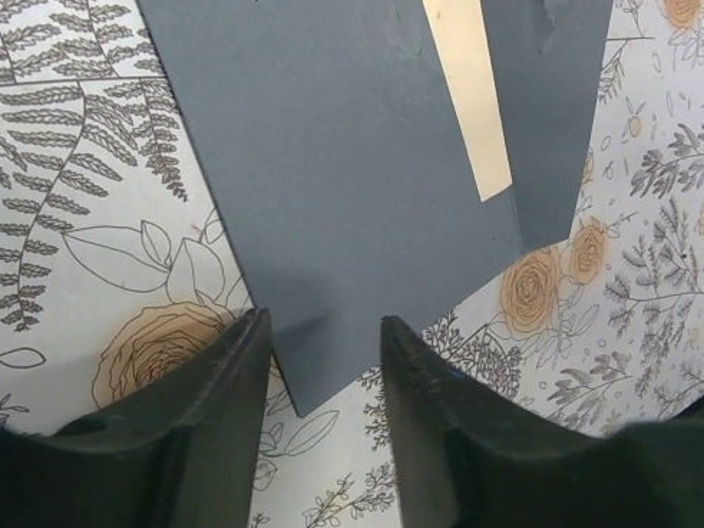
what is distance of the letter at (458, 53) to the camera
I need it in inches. 7.2 inches.
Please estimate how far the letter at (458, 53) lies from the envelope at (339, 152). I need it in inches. 2.3 inches.
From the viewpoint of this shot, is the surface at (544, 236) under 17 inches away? Yes.
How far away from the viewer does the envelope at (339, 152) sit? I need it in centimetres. 15.9 centimetres.
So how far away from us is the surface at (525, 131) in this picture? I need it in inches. 8.1 inches.
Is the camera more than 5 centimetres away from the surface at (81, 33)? Yes.
